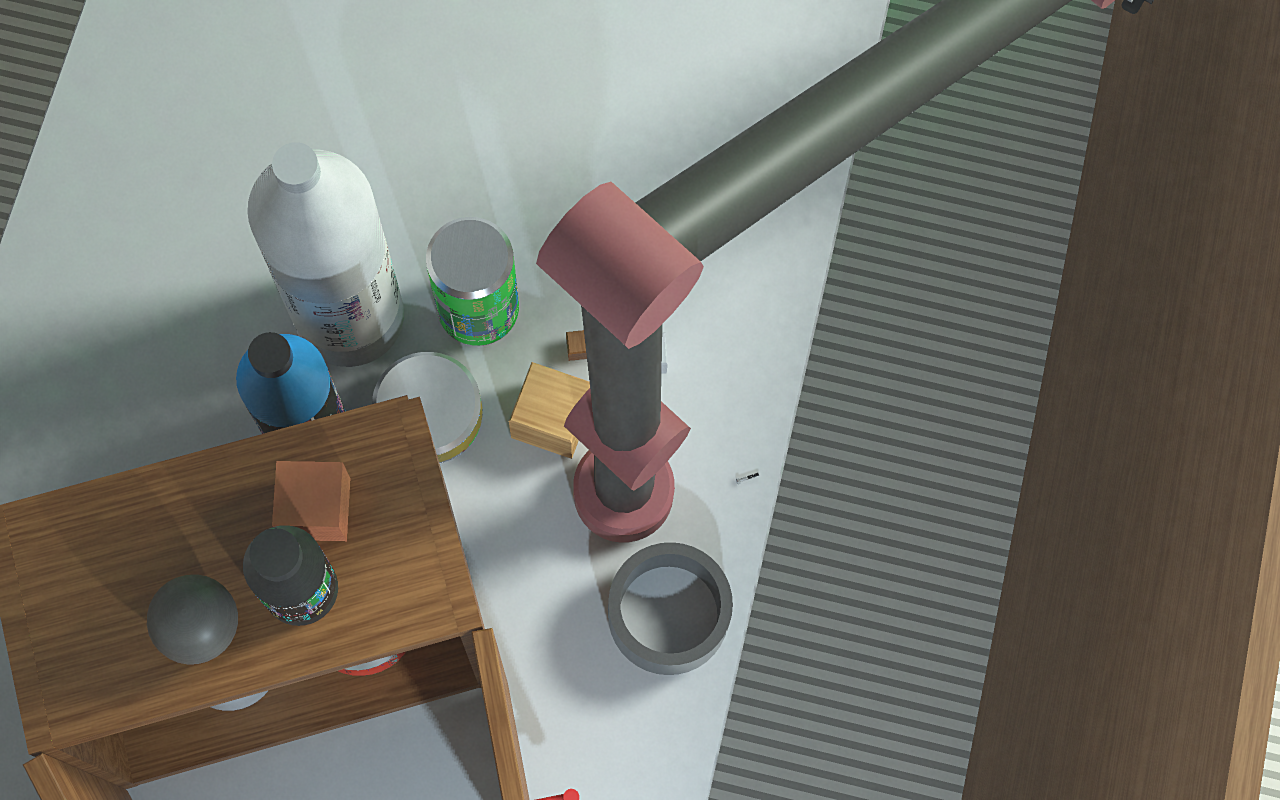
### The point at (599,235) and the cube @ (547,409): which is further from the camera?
The cube @ (547,409)

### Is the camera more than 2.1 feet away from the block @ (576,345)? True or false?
True

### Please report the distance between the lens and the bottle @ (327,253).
4.6 feet

